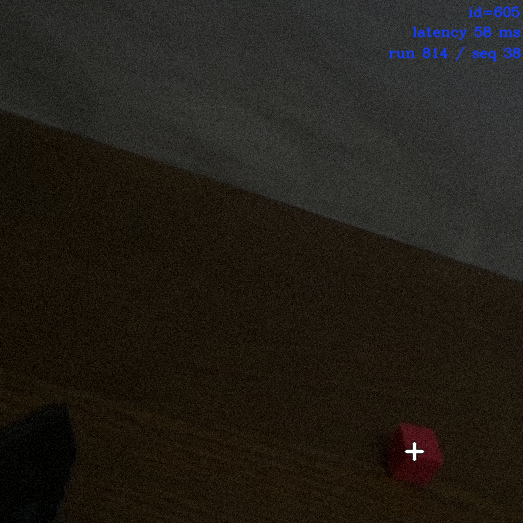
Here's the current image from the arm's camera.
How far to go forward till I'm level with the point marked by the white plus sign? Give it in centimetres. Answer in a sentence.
The approach depth from the fingertips to the point marked by the white plus sign is about 15.2 centimetres.
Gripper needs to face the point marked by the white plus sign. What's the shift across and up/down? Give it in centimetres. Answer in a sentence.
The lateral and vertical move bringing the gripper in line with the point marked by the white plus sign is 7.4 centimetres right and 17.2 centimetres down.
